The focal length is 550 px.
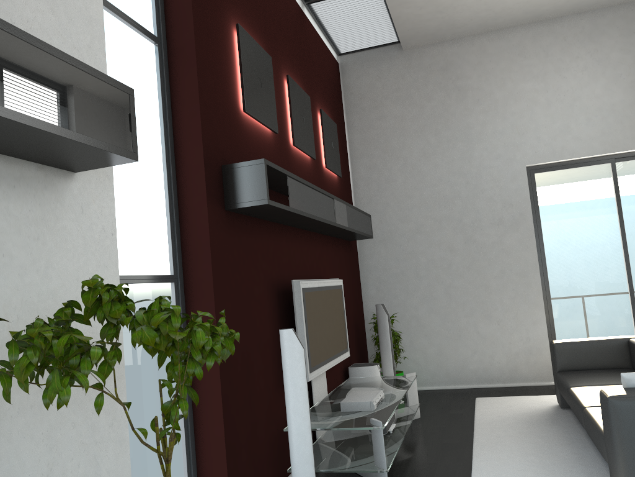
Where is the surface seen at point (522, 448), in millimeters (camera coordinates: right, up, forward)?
(1620, -1659, 4346)

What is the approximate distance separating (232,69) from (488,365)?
487cm

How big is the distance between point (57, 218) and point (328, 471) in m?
2.65

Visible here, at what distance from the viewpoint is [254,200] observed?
357 centimetres

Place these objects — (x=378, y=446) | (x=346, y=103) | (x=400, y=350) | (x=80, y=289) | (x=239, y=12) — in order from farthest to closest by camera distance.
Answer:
(x=346, y=103) > (x=400, y=350) > (x=239, y=12) > (x=378, y=446) > (x=80, y=289)

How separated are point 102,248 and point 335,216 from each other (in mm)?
3070

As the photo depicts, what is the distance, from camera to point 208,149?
349cm

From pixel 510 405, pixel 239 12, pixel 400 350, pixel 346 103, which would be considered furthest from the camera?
pixel 346 103

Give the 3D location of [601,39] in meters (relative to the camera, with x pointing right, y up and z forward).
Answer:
(3.48, 2.43, 6.73)

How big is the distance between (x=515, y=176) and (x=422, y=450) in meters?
3.82

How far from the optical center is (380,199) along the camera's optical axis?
291 inches

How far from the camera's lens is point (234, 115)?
3952mm

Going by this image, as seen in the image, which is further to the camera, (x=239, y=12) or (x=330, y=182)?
(x=330, y=182)

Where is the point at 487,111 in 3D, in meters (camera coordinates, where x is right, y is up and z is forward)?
(2.18, 1.63, 7.07)

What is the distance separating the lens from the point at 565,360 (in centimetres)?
542

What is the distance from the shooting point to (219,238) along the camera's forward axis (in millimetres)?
3496

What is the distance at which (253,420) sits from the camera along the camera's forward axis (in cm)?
368

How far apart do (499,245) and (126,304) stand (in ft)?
19.4

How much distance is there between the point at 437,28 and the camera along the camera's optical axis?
22.6 feet

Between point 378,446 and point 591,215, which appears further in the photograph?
point 591,215

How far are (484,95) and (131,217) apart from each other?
546 centimetres

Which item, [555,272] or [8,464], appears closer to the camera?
[8,464]

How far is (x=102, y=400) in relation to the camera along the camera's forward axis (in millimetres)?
1430
